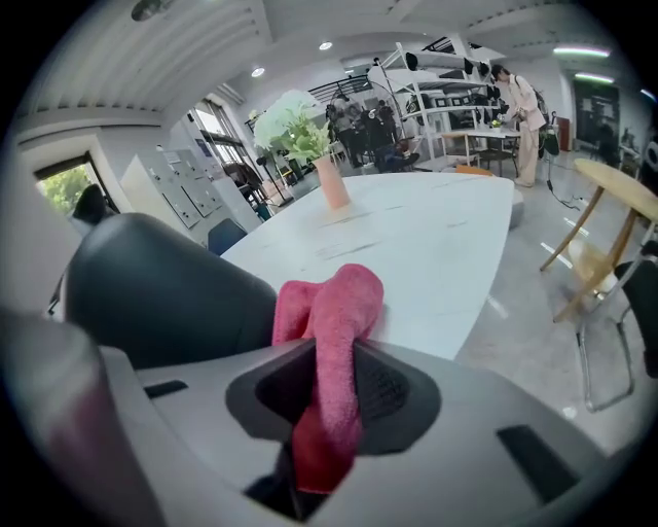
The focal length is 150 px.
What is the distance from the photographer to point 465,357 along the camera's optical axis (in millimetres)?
85

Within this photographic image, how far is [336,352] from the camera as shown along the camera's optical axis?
88 mm

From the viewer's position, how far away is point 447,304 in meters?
0.12

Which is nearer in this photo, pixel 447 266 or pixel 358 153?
pixel 447 266

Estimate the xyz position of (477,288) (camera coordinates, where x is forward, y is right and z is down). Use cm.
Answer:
(11.6, 13.7, 2.7)

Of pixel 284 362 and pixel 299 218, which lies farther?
pixel 299 218

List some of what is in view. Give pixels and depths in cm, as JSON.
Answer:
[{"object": "cloth", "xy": [334, 308], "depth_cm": 10.5}]

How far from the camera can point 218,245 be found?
4.110 feet

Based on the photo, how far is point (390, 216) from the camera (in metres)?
0.27

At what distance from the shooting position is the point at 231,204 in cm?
189.0

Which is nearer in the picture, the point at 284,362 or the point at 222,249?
the point at 284,362

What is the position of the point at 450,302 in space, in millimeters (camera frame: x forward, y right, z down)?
(121, 107, 39)

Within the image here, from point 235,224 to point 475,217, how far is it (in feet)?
5.18

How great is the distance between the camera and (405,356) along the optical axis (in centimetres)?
6.6

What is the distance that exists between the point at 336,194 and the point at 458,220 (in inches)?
10.81

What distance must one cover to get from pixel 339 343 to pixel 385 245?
161 millimetres

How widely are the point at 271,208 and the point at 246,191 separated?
0.69 meters

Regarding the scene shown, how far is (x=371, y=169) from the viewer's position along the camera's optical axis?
278.6 centimetres
